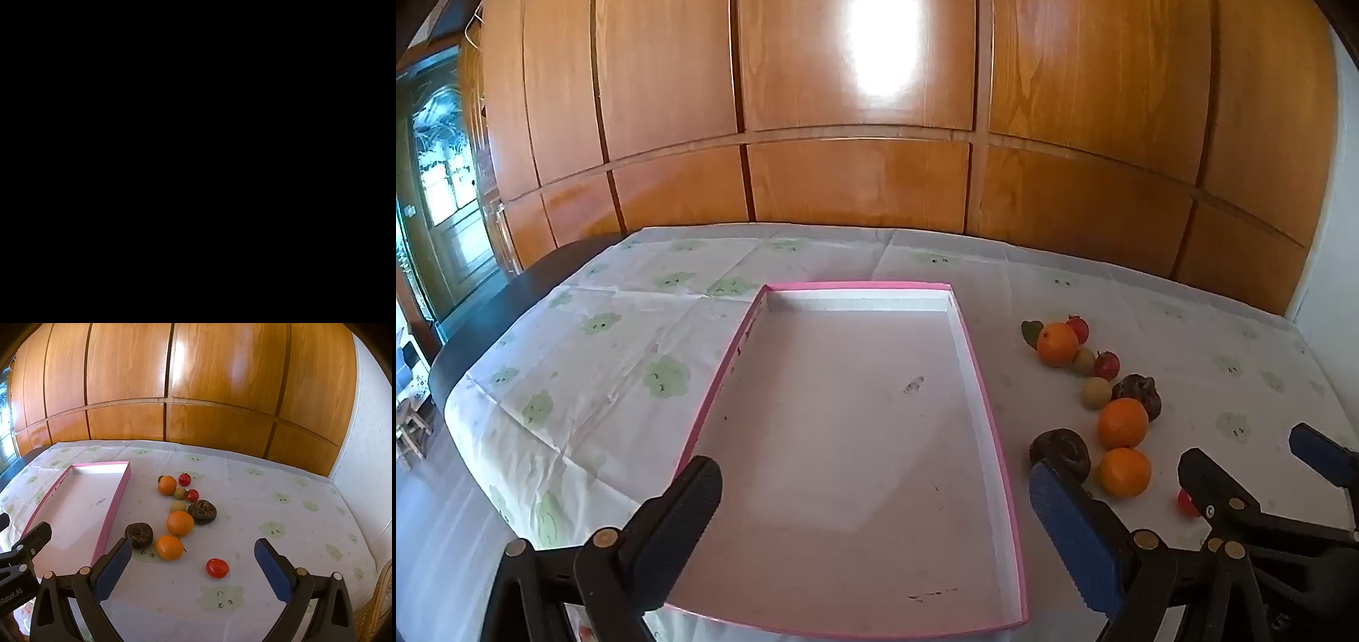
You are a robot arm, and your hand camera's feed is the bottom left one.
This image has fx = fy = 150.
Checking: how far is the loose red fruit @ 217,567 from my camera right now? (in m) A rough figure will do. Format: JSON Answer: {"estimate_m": 0.18}
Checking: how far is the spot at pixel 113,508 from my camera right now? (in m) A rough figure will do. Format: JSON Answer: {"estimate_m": 0.24}
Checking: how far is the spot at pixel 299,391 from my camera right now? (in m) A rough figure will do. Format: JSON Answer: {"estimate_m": 0.33}
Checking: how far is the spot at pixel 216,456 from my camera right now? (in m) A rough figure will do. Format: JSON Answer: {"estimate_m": 0.47}
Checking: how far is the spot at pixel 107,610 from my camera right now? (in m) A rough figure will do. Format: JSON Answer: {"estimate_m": 0.13}
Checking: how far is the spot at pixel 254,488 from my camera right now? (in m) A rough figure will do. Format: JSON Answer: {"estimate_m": 0.36}
